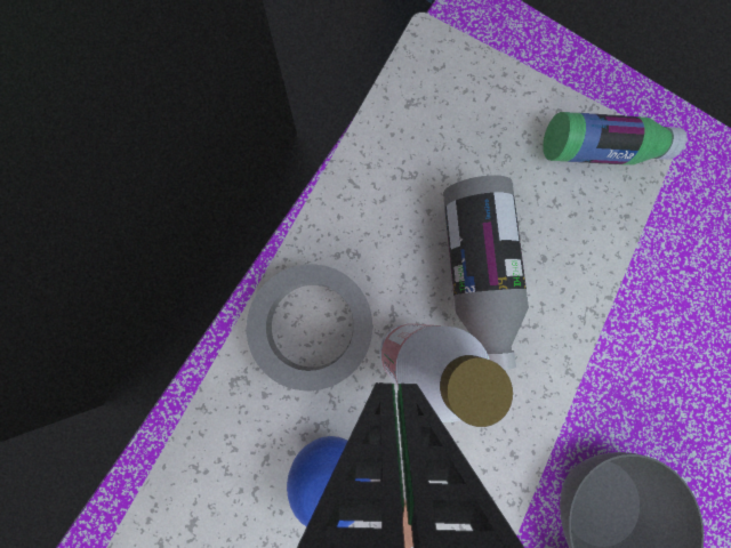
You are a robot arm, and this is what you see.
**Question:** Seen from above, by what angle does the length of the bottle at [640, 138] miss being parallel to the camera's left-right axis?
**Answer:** About 2°.

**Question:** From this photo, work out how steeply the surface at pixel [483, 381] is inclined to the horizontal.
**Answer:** About 0°.

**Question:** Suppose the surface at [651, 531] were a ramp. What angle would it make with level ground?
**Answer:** About 59°.

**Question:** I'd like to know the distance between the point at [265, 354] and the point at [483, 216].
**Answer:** About 217 mm.

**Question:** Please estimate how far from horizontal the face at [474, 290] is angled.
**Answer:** About 45°.

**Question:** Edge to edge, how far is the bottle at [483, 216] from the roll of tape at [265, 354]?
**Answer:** About 75 mm.

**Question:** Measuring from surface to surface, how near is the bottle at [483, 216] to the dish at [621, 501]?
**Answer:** About 99 mm.

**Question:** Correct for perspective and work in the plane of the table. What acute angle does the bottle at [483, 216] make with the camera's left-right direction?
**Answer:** About 86°.

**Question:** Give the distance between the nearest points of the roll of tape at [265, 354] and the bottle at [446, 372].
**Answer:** About 12 mm.

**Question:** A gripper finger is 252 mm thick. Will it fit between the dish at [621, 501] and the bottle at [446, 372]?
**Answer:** No.

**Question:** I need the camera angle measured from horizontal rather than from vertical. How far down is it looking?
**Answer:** About 82°.

